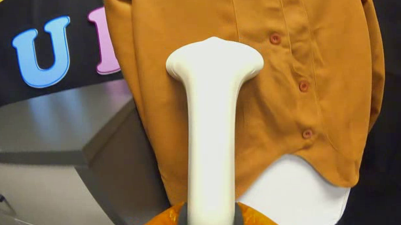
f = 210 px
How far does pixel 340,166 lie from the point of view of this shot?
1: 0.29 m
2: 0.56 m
1
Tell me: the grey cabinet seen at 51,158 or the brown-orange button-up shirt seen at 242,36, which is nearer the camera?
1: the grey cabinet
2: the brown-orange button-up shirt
1
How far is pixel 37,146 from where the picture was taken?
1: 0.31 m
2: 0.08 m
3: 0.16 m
3
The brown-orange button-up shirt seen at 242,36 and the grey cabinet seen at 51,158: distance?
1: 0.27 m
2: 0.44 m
1
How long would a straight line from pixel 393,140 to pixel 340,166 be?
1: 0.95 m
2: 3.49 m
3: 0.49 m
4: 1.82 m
3
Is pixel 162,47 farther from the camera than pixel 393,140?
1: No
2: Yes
1
